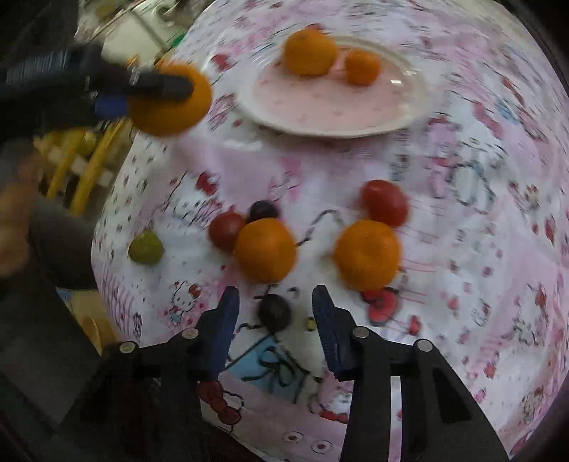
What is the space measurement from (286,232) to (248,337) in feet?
0.246

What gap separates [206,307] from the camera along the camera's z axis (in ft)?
0.490

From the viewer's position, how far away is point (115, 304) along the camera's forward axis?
0.572ft

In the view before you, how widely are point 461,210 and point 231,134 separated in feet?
0.705

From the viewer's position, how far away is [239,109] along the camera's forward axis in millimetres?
202

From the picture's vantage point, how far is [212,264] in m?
0.166

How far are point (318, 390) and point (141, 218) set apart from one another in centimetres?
21.4

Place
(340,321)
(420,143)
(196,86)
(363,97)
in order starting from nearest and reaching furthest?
1. (340,321)
2. (196,86)
3. (420,143)
4. (363,97)

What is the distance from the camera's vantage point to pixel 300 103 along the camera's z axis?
19.3 cm

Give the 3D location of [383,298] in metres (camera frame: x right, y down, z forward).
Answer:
(0.070, 0.040, 0.127)

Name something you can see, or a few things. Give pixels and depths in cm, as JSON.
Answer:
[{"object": "dark grape", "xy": [274, 313], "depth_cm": 13.1}, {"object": "green grape", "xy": [145, 247], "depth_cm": 15.9}]

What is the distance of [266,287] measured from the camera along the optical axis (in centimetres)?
15.1

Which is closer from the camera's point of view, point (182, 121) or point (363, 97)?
point (182, 121)

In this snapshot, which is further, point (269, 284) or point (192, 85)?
point (269, 284)

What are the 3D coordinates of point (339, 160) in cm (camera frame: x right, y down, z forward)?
(5.1, -6.2, 16.4)

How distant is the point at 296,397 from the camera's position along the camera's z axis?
0.109 meters

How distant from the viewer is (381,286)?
12.1 cm

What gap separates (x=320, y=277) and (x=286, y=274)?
0.083 feet
